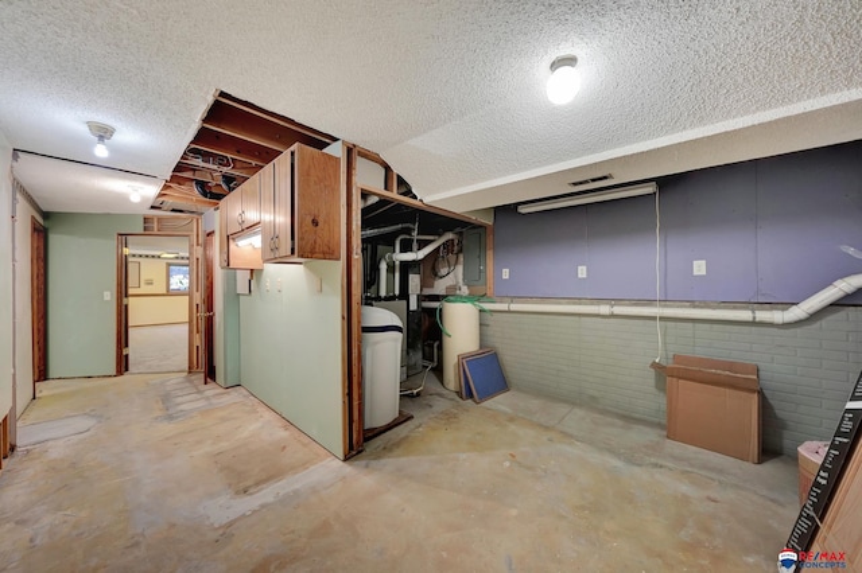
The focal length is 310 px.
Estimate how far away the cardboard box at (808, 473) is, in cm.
165.4
